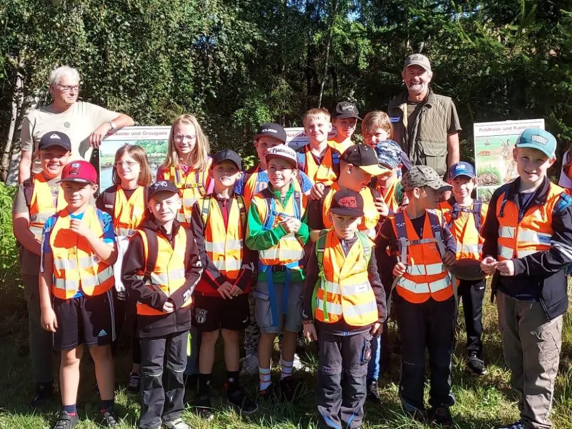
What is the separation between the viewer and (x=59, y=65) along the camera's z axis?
9.82 m

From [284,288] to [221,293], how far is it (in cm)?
43

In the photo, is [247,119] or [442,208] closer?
[442,208]

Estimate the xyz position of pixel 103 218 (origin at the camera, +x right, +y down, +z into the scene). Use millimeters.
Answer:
(-1180, 27, 4185)

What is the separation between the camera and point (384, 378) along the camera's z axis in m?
4.69

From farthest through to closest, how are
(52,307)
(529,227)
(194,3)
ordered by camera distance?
(194,3) > (52,307) > (529,227)

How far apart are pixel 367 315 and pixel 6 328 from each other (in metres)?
4.14

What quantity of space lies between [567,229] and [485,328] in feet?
8.20

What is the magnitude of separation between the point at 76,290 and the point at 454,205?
8.29 ft

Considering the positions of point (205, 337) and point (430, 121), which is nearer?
point (205, 337)

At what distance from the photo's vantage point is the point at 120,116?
528 centimetres

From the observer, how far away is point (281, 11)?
13.2 metres

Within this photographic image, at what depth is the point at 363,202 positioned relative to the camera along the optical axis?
13.0 ft

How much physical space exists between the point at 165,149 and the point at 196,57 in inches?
246

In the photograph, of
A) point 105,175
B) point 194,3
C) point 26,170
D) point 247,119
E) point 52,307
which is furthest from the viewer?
point 247,119

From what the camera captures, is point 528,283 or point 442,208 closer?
point 528,283

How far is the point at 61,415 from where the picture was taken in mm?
4130

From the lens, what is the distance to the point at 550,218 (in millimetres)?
3273

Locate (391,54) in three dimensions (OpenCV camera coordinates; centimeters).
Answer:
(186, -280, 1086)

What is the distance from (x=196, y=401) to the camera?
14.3 ft

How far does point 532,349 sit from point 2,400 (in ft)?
12.4

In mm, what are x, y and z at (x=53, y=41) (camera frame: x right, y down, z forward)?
(-3450, -2583, 9762)

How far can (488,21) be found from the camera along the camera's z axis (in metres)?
8.49
